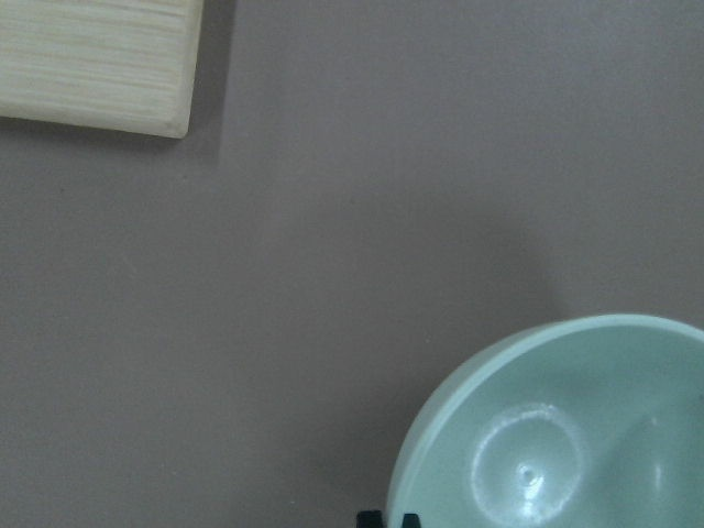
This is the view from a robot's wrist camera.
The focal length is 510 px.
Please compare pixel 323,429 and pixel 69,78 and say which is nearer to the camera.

Pixel 69,78

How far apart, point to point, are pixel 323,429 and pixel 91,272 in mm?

111 millimeters

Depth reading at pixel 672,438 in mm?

190 millimeters

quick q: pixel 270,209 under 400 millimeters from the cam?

Yes

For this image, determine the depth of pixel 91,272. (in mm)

200 millimeters

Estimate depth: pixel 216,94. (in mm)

203 millimeters

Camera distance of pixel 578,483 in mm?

205 millimeters

